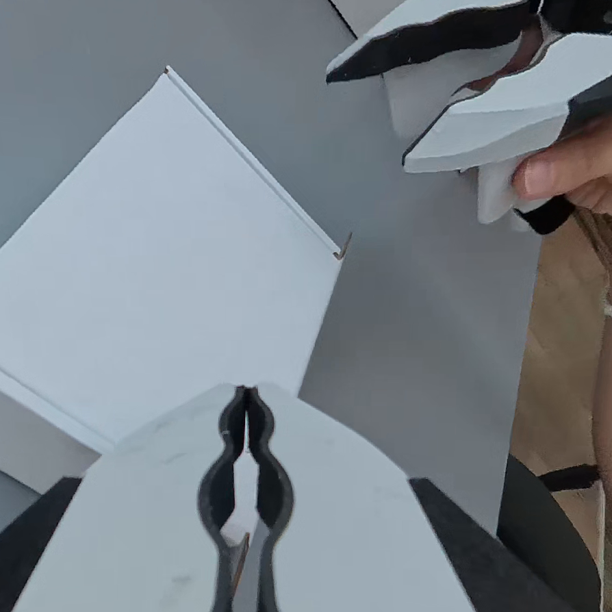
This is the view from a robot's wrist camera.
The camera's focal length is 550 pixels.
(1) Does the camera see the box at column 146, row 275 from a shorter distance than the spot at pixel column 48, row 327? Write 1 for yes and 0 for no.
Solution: 0
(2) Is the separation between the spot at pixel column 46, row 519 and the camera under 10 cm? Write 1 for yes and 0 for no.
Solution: 1
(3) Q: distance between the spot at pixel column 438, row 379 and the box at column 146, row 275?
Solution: 26.5 cm
